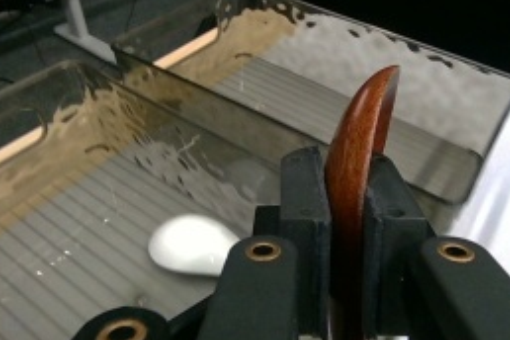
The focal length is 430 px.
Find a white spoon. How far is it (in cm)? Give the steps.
Position in the image: (190, 242)
Edge pixels: (178, 272), (204, 219)
Size in the image = sqrt((204 - 178)^2 + (272 - 219)^2) = 59 px
Real size ≈ 3.5 cm
Distance = focal length * real size / size in the image = 430 * 3.5 / 59 = 25.5 cm
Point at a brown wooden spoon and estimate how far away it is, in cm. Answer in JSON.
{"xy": [360, 139], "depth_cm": 9.4}
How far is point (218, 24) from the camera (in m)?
0.40
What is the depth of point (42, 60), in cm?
159.4
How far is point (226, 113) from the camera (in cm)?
27.2
